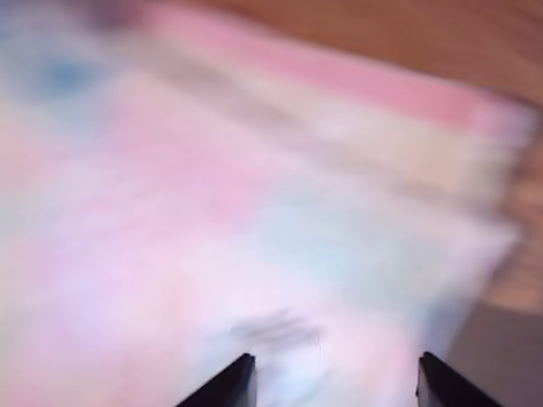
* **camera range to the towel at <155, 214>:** 0.23 meters
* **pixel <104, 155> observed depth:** 0.25 meters
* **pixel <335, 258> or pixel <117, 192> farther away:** pixel <117, 192>
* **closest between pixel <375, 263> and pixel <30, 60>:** pixel <375, 263>
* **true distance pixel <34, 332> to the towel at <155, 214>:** 0.07 meters
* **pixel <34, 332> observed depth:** 0.25 meters
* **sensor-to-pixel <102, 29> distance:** 0.26 meters
